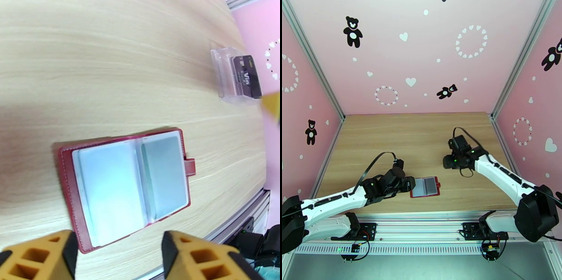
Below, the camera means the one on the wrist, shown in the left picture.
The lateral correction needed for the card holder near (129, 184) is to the right.
